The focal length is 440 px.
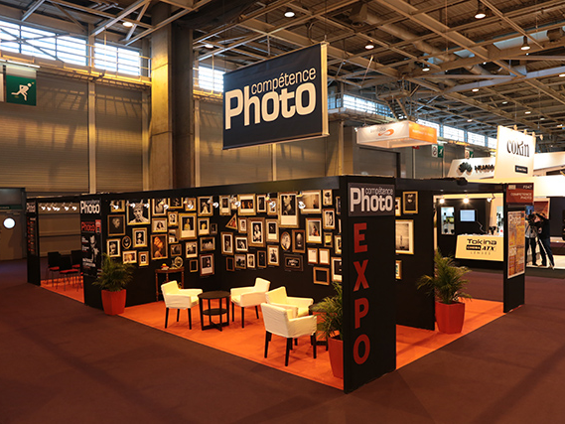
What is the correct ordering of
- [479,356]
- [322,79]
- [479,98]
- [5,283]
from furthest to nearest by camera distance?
[479,98] > [5,283] > [479,356] > [322,79]

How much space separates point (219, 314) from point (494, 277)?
812 cm

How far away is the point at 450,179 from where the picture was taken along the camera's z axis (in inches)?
242

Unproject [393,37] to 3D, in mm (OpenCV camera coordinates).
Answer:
(3461, -5432, 13508)

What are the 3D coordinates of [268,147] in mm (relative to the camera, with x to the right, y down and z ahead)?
(-611, -2880, 19560)

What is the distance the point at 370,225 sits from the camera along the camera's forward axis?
4.80m

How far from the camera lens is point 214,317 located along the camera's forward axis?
25.4ft

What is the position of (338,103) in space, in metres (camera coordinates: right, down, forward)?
(2.53, -4.92, 19.82)

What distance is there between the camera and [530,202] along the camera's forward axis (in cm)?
786

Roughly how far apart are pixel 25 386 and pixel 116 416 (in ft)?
4.83

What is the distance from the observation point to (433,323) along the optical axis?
22.2ft

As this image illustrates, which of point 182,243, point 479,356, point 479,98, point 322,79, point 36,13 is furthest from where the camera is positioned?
point 479,98

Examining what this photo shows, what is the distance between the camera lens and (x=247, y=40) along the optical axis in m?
13.0

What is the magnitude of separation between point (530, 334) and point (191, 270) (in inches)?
253

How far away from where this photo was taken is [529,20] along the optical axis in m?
11.6

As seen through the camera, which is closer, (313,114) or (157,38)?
(313,114)

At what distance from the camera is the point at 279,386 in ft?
15.4

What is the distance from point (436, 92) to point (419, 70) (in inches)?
106

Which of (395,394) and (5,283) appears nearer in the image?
(395,394)

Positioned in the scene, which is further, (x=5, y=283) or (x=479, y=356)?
(x=5, y=283)

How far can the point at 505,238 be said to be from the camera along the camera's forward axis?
24.7ft

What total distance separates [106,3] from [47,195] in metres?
6.57

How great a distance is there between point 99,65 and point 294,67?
42.3 feet
